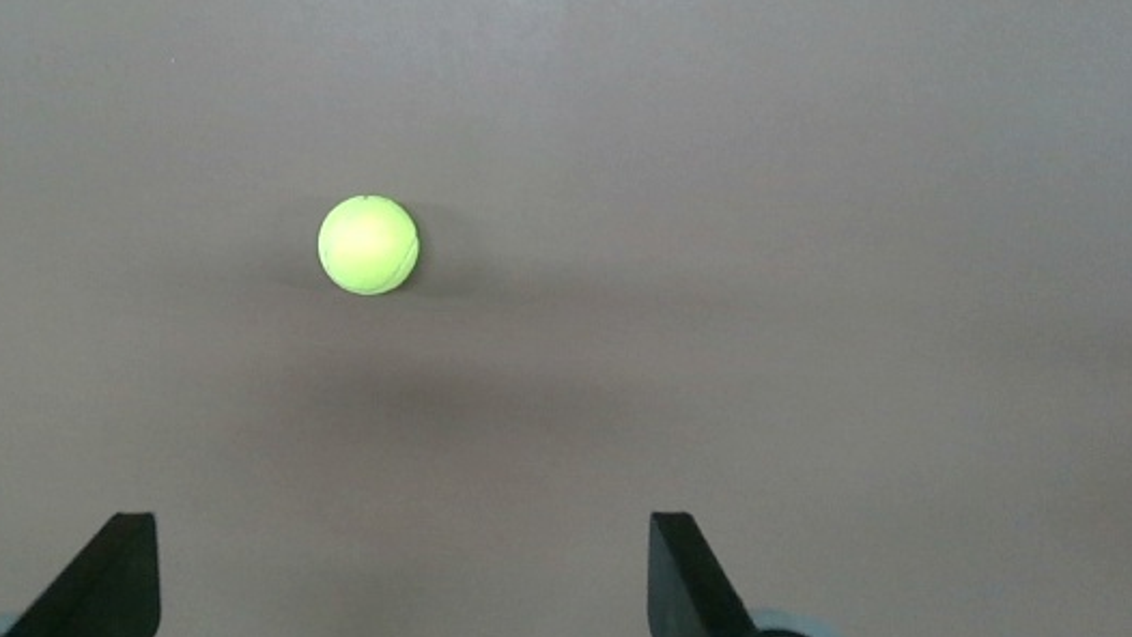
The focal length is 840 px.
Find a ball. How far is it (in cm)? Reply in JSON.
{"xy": [369, 246], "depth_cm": 53.2}
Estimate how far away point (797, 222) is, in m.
0.569
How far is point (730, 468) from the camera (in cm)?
59.3
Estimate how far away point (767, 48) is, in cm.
55.4
